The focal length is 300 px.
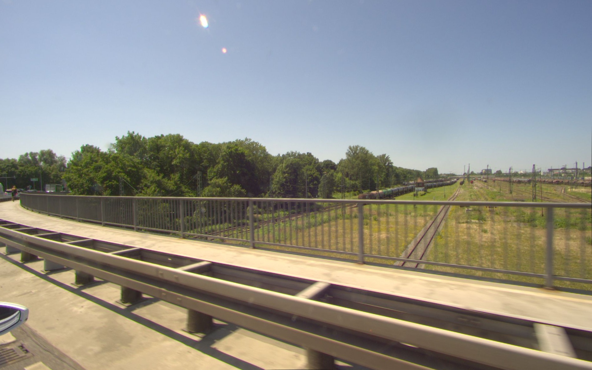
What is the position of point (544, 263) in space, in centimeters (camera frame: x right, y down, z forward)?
(2757, 775, 3359)

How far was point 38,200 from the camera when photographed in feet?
55.2

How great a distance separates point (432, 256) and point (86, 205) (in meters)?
36.8

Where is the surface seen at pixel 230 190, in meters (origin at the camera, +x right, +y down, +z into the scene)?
(-15.64, -0.15, 71.79)

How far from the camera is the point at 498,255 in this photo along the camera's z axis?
122 feet

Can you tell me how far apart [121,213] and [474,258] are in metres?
37.5

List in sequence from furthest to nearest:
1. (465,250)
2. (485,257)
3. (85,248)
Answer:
(465,250) > (485,257) > (85,248)

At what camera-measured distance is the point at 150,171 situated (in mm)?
77029

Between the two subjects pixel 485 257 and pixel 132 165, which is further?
pixel 132 165

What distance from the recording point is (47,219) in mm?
12500

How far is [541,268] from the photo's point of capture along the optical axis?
31.7 m

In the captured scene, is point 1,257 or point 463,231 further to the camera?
point 463,231

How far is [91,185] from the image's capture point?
196 ft

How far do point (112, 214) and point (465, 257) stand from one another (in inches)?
1470

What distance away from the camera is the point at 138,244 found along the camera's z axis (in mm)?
6984

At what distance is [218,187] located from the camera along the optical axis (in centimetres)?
7041

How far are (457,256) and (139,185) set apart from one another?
215ft

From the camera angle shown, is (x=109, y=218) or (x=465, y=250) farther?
(x=465, y=250)

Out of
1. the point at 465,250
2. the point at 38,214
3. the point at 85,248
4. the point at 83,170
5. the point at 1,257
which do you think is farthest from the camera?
the point at 83,170

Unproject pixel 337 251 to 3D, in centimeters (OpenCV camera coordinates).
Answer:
(552, 789, 4086)

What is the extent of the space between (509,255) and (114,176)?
71199 millimetres

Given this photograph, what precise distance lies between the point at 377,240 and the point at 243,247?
67.8 feet

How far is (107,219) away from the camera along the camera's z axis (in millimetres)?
10217
